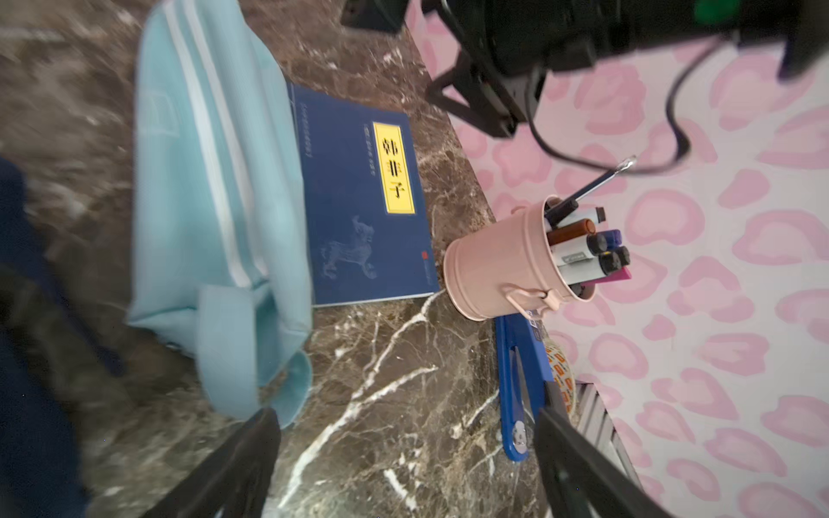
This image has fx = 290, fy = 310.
how far left-right is the blue book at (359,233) relative to the hand
Options: right: 0.037 m | left: 0.037 m
left: 0.037 m
How far does the hand need to go straight ahead to be even with the blue book?
Options: 0.177 m | 0.095 m | 0.051 m | 0.329 m
0.177 m
